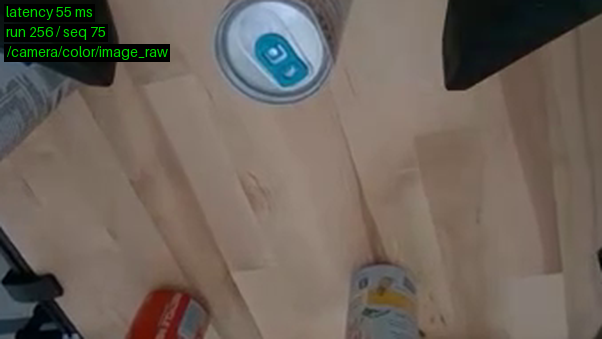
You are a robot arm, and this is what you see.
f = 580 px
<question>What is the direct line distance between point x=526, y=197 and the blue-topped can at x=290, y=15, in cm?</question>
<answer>~27.3 cm</answer>
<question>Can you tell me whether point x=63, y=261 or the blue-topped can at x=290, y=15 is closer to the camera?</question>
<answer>the blue-topped can at x=290, y=15</answer>
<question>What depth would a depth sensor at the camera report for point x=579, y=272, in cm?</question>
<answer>~46.1 cm</answer>
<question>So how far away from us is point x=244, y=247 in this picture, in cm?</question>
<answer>~50.1 cm</answer>
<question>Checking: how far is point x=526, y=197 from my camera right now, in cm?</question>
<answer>~42.7 cm</answer>
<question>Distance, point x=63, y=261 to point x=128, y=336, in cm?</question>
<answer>~10.5 cm</answer>
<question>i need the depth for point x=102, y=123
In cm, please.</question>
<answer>~44.6 cm</answer>
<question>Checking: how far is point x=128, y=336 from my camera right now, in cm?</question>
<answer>~50.2 cm</answer>
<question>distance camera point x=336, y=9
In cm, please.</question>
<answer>~25.8 cm</answer>
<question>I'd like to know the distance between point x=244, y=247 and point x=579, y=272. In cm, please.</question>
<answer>~27.9 cm</answer>
